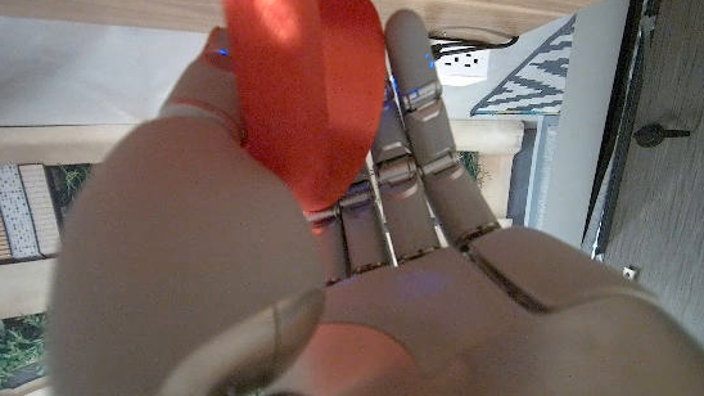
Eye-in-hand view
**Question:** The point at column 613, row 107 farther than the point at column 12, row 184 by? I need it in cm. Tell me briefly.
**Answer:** Roughly 92.8cm.

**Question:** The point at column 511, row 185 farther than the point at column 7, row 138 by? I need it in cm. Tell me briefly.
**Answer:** Roughly 25.0cm.

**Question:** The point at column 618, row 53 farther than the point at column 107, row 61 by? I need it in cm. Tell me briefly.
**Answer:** Roughly 88.8cm.

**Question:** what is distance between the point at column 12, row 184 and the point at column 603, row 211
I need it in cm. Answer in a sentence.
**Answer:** It comes to 183.0cm.

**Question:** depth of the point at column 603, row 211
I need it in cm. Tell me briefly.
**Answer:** About 133.3cm from the camera.

